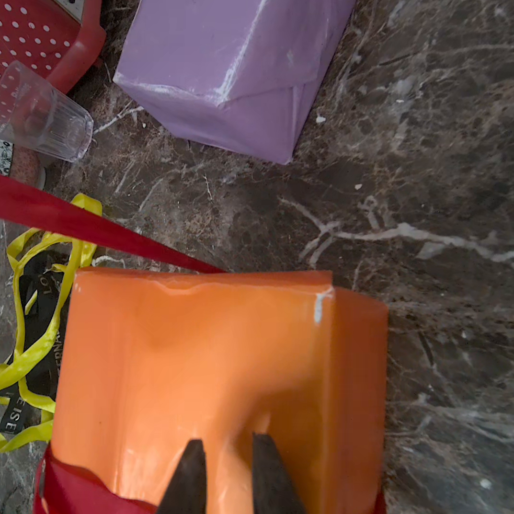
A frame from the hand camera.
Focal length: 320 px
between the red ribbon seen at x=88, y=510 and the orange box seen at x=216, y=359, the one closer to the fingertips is the orange box.
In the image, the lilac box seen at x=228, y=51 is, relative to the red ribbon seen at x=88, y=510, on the right.
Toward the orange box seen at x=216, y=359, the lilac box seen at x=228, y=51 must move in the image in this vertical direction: down.
